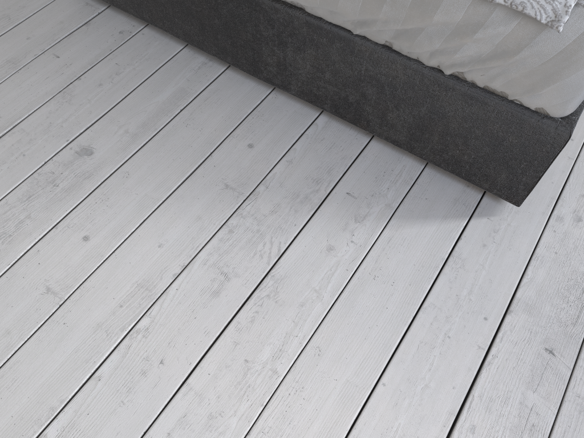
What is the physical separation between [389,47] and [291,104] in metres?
0.41

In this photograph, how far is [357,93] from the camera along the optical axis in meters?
1.34

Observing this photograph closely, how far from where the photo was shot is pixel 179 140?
4.75 feet

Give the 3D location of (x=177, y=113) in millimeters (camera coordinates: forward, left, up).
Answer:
(1504, 340, 308)

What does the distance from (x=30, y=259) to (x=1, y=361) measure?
0.25 meters

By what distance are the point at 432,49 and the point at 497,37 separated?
0.45ft

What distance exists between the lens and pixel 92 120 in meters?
1.48

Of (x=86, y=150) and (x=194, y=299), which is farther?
(x=86, y=150)

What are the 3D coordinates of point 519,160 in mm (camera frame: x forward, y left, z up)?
(1194, -537, 134)

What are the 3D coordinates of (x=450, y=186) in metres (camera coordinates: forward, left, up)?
(1.38, -0.43, 0.08)

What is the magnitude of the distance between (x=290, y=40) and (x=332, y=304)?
27.4 inches

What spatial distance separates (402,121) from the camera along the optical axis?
1.32 m

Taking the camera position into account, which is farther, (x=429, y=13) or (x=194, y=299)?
(x=194, y=299)

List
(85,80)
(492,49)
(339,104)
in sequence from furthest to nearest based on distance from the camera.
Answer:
(85,80)
(339,104)
(492,49)

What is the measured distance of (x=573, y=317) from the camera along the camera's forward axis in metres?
1.19

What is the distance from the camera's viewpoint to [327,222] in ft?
4.29

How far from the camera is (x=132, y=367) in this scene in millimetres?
1098

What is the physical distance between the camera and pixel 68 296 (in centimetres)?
118

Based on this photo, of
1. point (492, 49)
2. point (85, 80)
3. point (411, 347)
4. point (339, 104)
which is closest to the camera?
point (492, 49)

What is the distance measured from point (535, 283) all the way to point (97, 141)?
122 centimetres

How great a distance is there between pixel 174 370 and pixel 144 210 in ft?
1.42

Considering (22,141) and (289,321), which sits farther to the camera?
(22,141)

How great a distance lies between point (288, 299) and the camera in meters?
1.19
